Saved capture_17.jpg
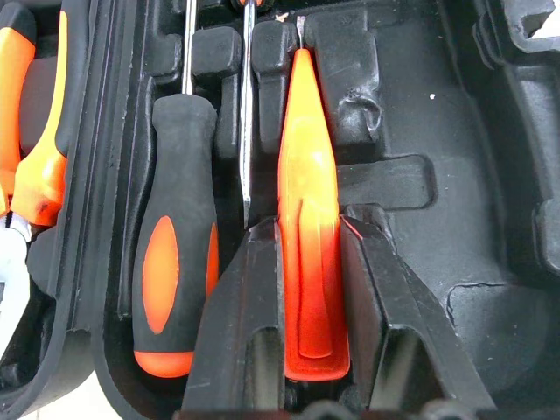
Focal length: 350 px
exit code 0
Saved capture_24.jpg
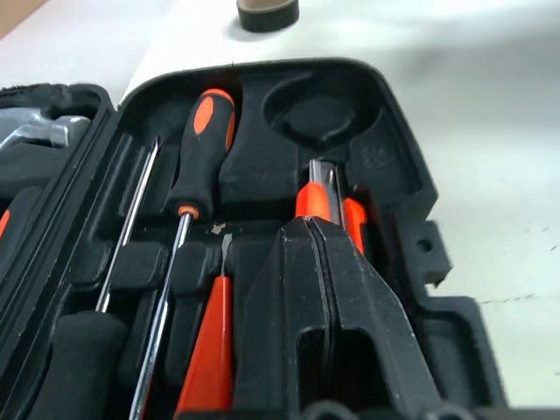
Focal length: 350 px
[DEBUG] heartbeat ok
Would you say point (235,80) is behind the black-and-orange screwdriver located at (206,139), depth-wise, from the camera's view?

Yes

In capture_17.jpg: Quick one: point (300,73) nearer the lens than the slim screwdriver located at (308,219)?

No

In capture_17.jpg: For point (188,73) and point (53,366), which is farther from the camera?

Looking at point (188,73) and point (53,366), the one further back is point (188,73).

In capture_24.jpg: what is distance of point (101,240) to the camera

Point (101,240) lies at roughly 13.7 cm from the camera.

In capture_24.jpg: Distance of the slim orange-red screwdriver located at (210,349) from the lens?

In camera coordinates, the slim orange-red screwdriver located at (210,349) has a depth of 10.3 cm.

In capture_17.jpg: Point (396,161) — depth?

The distance from the camera to point (396,161) is 11.9 cm.

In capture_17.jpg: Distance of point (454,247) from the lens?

Looking through the camera, point (454,247) is about 11.0 cm away.

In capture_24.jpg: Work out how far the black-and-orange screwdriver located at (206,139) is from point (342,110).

The estimated distance from point (342,110) to the black-and-orange screwdriver located at (206,139) is 6.8 cm.

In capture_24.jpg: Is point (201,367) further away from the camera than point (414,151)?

No

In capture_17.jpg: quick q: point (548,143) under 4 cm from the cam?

No

